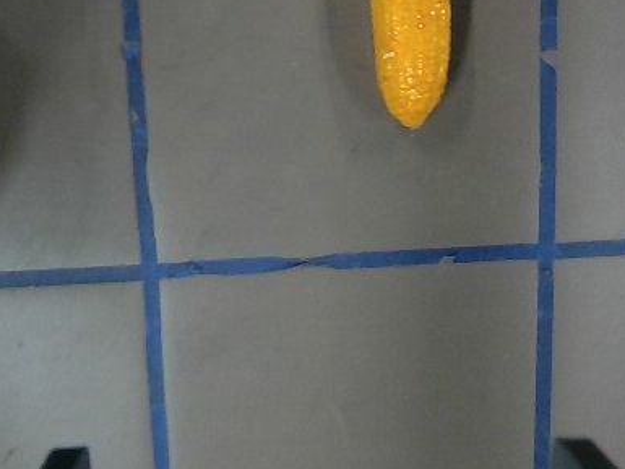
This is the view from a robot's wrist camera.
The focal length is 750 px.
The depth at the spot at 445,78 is 16 in.
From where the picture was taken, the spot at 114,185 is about 17 in away.
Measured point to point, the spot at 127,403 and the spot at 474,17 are 12 in apart.
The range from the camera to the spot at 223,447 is 19 in.
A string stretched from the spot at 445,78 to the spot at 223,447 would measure 10 in.
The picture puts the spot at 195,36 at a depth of 16 in.
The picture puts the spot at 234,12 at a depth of 16 in.
